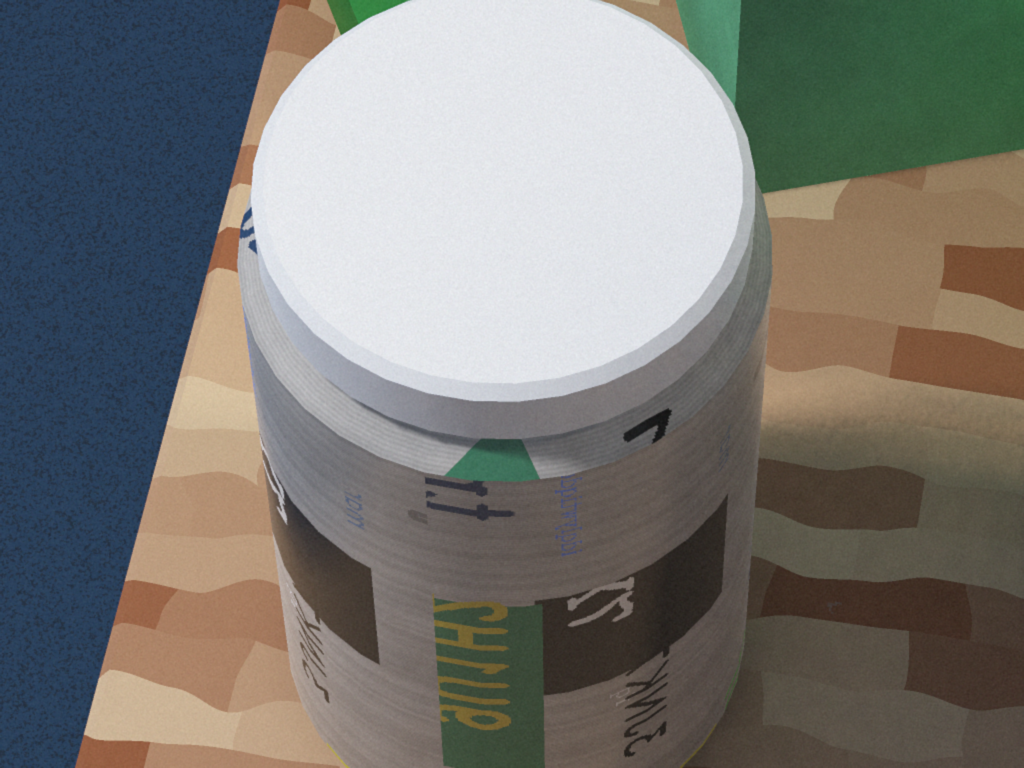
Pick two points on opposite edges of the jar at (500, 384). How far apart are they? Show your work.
Physical size ≈ 8.2 cm
Endpoints: (253, 384), (763, 384)
Size in pixels = 763 - 253 = 510 px
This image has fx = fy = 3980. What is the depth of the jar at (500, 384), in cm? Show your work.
Depth = focal length * physical size / size in pixels = 3980 * 8.2 / 510 = 64.0 cm
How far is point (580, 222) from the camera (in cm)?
61.2
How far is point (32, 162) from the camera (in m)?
1.595
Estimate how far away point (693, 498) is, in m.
0.640
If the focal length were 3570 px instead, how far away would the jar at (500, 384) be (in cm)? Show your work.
Depth = focal length * physical size / size in pixels = 3570 * 8.2 / 510 = 57.4 cm
